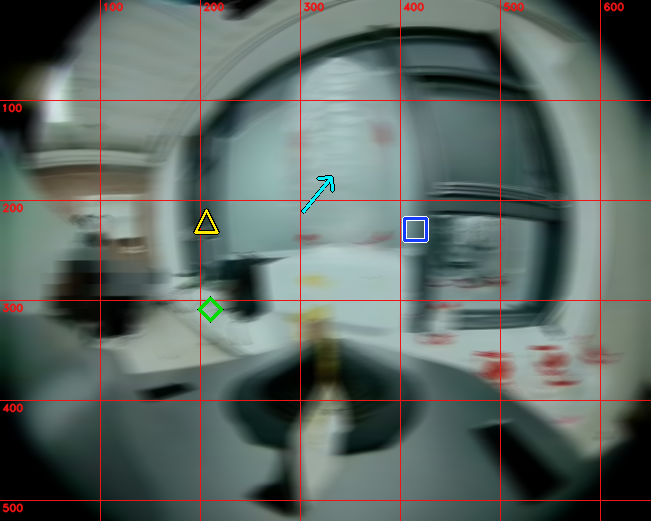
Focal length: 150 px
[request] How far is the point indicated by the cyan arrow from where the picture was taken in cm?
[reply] approx. 25.0 cm
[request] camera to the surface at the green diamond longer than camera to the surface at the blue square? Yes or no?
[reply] yes
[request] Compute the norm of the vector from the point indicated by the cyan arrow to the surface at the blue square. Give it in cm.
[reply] approx. 66.9 cm
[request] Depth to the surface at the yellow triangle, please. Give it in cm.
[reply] approx. 145.8 cm
